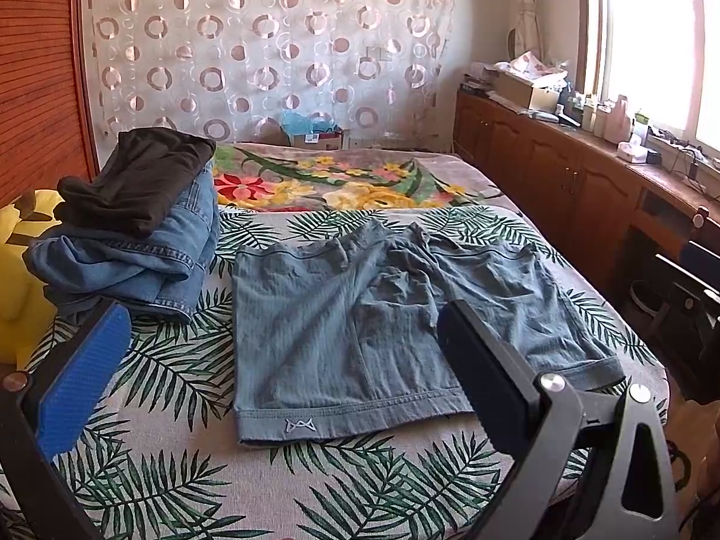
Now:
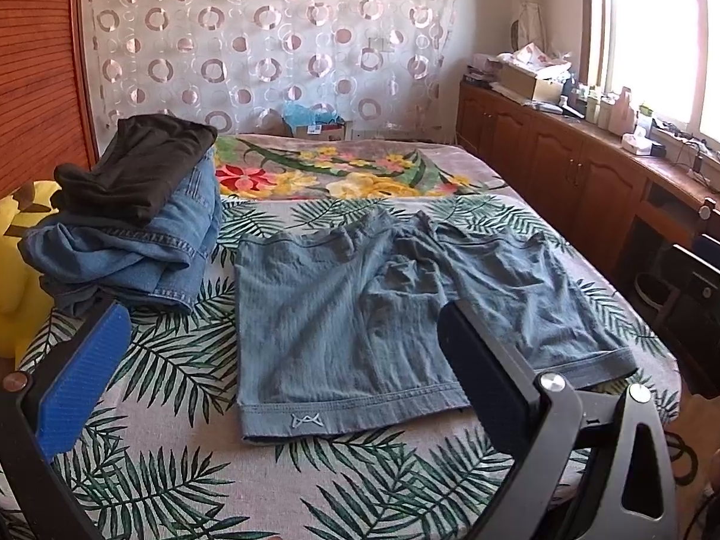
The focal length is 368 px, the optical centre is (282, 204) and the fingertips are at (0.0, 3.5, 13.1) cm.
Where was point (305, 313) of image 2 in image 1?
[300, 323]
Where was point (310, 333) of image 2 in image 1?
[304, 342]
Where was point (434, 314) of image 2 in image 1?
[425, 324]
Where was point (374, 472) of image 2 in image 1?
[364, 474]
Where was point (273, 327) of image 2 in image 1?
[269, 337]
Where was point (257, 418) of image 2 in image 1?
[253, 423]
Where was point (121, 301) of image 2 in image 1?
[122, 304]
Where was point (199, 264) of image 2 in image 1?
[198, 275]
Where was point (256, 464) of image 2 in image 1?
[251, 467]
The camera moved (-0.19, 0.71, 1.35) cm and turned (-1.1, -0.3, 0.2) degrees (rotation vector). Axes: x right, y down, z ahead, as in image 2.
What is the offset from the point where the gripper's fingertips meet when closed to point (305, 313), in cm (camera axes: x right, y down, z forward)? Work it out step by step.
Match in image 1: (300, 323)
Lens distortion: small
Without the rotation = (300, 323) rotated by (1.1, 0.3, -0.2) degrees = (302, 315)
Disparity in x = 302 - 305 = -3 px, too small to triangulate
Depth by eye ≈ 33.0 cm
Right of the camera ≈ 2.2 cm
Down from the camera ≈ 10.1 cm
From the fingertips = (right, down, depth) - fingertips = (2.2, 10.1, 33.0) - (0.0, 3.5, 13.1) = (2.2, 6.6, 19.9) cm
Between the fingers? no
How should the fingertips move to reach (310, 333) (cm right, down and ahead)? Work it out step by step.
Match in image 1: (304, 342)
Lens distortion: small
Without the rotation = (304, 342) rotated by (1.1, 0.3, -0.2) degrees = (306, 334)
Disparity in x = 306 - 310 = -4 px, too small to triangulate
Depth by eye ≈ 30.5 cm
Right of the camera ≈ 2.4 cm
Down from the camera ≈ 11.2 cm
From the fingertips = (right, down, depth) - fingertips = (2.4, 11.2, 30.5) - (0.0, 3.5, 13.1) = (2.4, 7.7, 17.4) cm
Between the fingers? no
